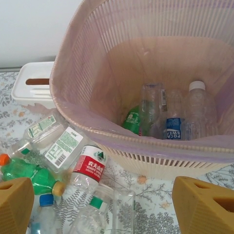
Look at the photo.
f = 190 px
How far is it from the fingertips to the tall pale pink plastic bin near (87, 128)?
Right now, the tall pale pink plastic bin near (87, 128) is 3.2 inches from the gripper tips.
